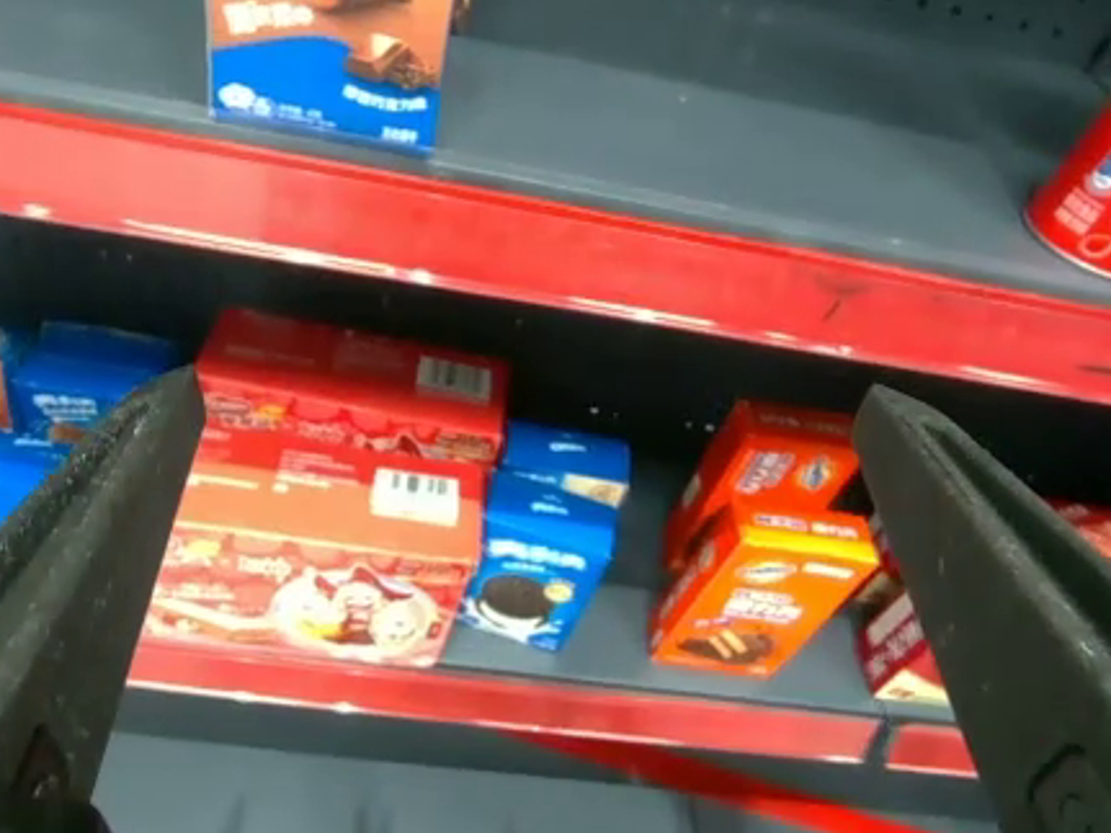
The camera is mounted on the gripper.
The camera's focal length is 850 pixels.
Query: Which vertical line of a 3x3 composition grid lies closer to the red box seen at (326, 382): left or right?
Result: left
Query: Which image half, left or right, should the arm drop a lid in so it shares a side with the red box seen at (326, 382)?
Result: left
